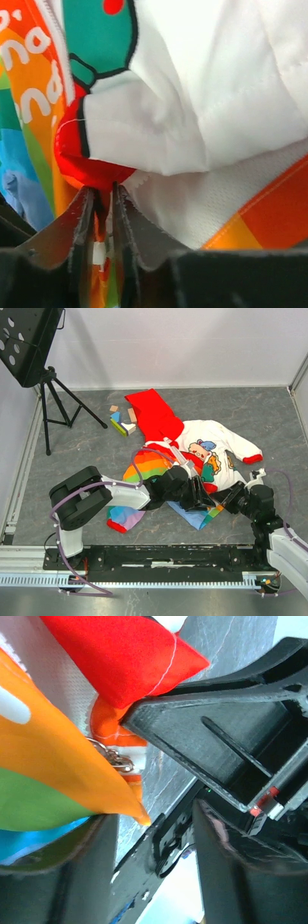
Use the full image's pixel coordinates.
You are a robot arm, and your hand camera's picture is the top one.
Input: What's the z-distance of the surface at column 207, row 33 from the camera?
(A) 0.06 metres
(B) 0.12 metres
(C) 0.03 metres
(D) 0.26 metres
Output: B
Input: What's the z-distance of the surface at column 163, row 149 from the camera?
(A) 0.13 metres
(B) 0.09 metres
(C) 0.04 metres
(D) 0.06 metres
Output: A
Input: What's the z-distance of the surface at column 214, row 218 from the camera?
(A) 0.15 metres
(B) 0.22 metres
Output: A
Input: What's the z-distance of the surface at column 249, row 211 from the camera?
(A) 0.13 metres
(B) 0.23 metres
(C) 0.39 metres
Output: A
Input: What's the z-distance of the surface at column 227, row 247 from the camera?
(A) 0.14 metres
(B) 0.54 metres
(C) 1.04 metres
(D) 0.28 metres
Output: A
